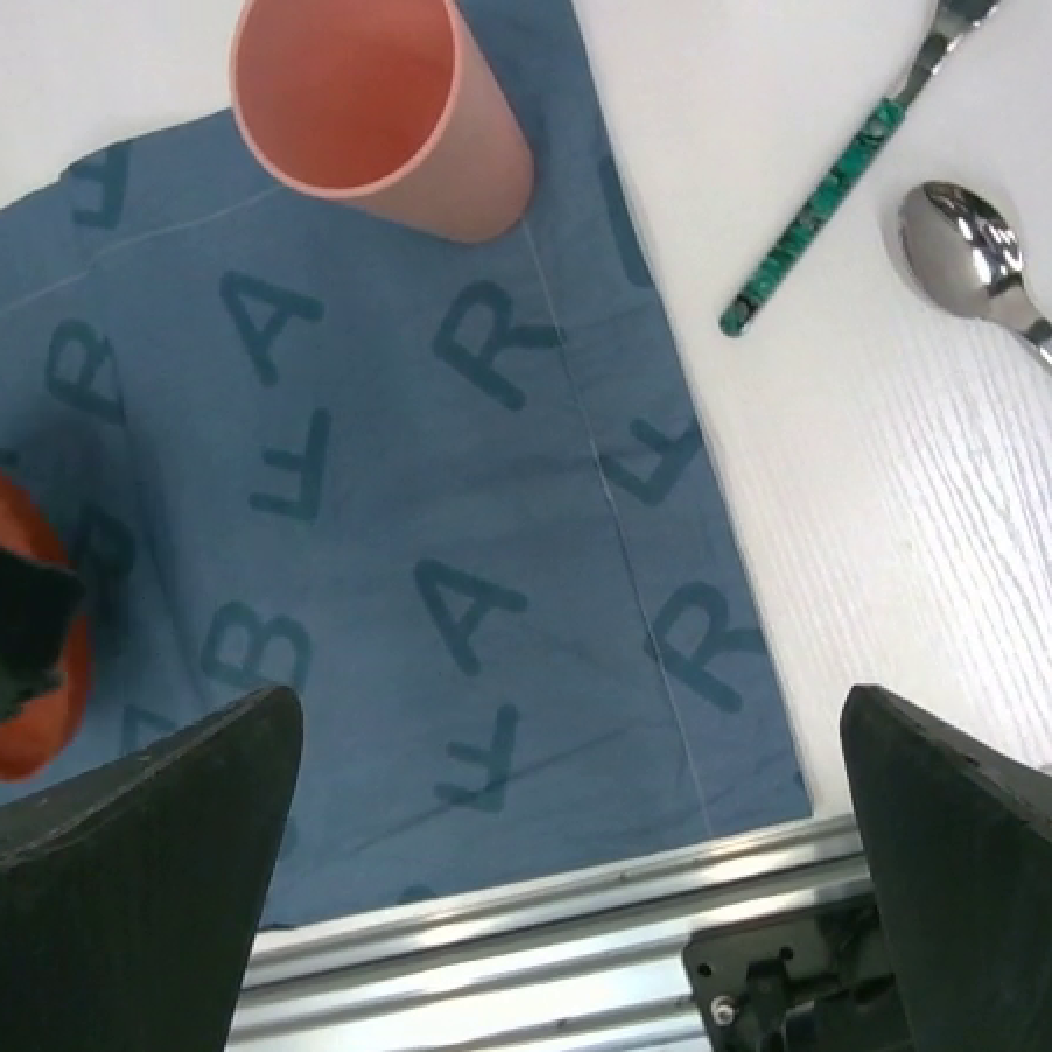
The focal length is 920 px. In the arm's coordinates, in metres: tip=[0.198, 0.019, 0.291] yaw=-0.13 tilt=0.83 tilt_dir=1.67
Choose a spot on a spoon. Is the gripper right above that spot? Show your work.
Spoon: at (966, 257)
Where the gripper would land: (725, 571)
Gap right in the image: about 0.097 m
Gap up in the image: about 0.131 m
Image right, in the arm's axes = (cos(yaw), sin(yaw)) = (cos(-0.13), sin(-0.13)) = (0.992, -0.130)
Image up, in the arm's axes = (-sin(yaw), cos(yaw)) = (0.130, 0.992)
Move = gap right * image right + gap up * image up = 0.097 * (0.992, -0.130) + 0.131 * (0.130, 0.992) = (0.113, 0.117) m
Target = tip + move = (0.198, 0.019) + (0.113, 0.117) = (0.311, 0.136) m
Length of the move = sqrt(0.113^2 + 0.117^2) = 0.163 m
Lined up (within 0.02 m)? 0.163 >= 0.02, so no
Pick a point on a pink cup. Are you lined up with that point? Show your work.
Pink cup: at (369, 103)
Where the gripper would land: (725, 571)
Gap right in the image: about -0.146 m
Gap up in the image: about 0.198 m
Image right, in the arm's axes = (cos(yaw), sin(yaw)) = (cos(-0.13), sin(-0.13)) = (0.992, -0.130)
Image up, in the arm's axes = (-sin(yaw), cos(yaw)) = (0.130, 0.992)
Move = gap right * image right + gap up * image up = -0.146 * (0.992, -0.130) + 0.198 * (0.130, 0.992) = (-0.119, 0.215) m
Target = tip + move = (0.198, 0.019) + (-0.119, 0.215) = (0.079, 0.234) m
Length of the move = sqrt((-0.119)^2 + 0.215^2) = 0.246 m
Lined up (within 0.02 m)? 0.246 >= 0.02, so no
